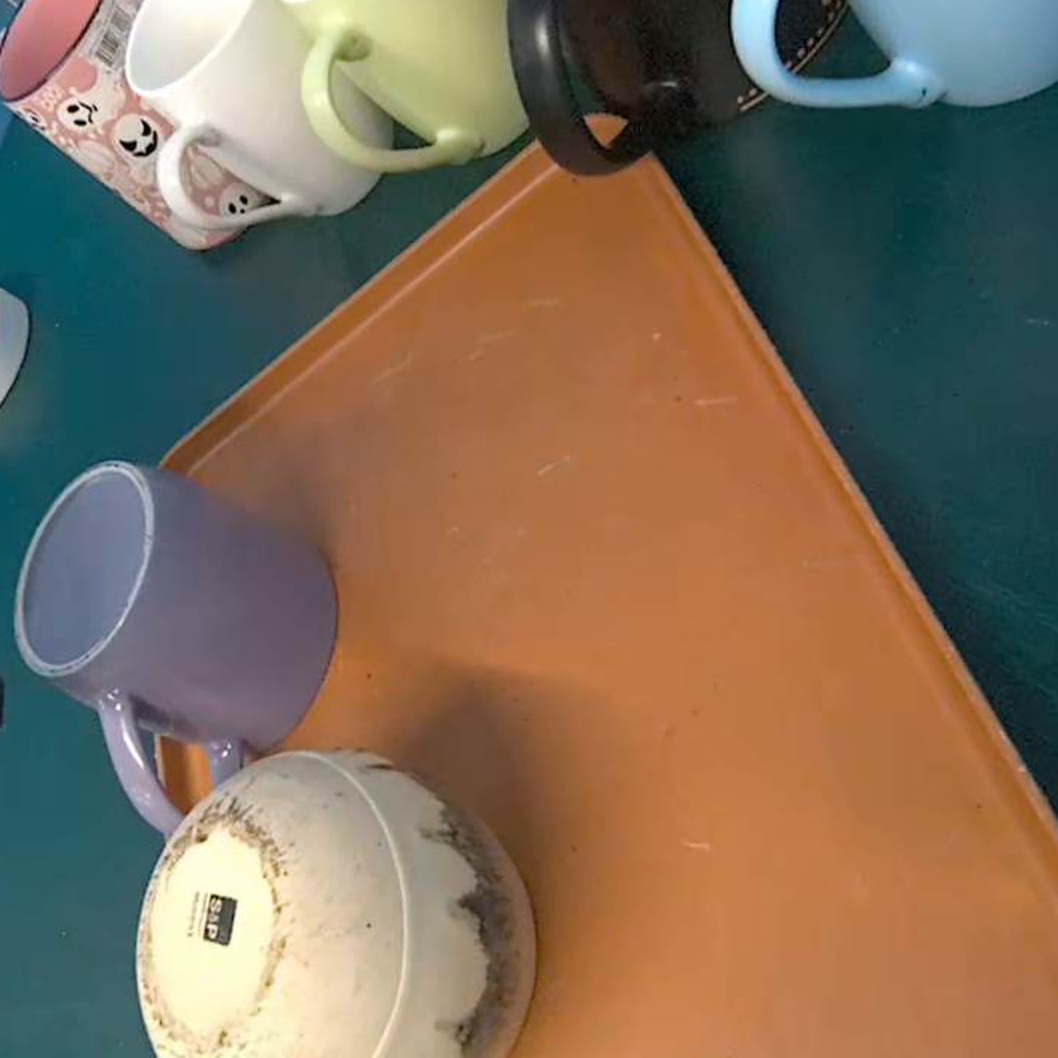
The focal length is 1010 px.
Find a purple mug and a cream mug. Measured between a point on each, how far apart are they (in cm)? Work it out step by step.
Purple mug: pixel (174, 609), depth ≈ 33.3 cm
Cream mug: pixel (334, 916), depth ≈ 24.0 cm
Offset across the image ≈ 8.8 cm
Depth offset = 33.3 - 24.0 = 9.3 cm
Distance = sqrt(offset across the image^2 + depth offset^2) = sqrt(8.8^2 + 9.3^2) = 12.8 cm
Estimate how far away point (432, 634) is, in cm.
35.6
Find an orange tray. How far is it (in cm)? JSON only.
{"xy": [645, 646], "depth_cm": 30.5}
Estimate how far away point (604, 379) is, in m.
0.35
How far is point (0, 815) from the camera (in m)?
0.48
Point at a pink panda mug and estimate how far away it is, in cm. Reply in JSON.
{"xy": [65, 41], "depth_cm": 43.2}
